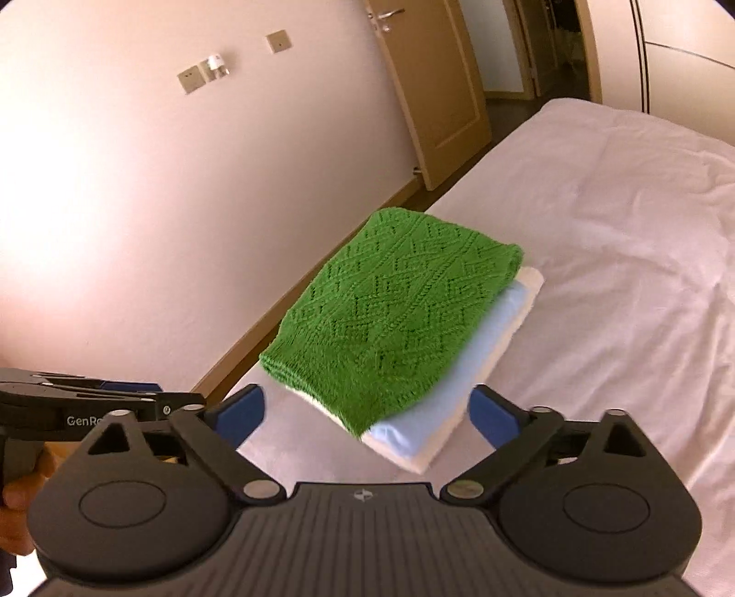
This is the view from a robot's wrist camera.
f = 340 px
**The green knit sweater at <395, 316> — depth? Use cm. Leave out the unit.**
35.4

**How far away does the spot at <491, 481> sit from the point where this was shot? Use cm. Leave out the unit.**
5.9

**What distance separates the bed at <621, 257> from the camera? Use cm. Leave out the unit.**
39.3

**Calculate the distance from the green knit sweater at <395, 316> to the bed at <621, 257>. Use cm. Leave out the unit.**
35.3

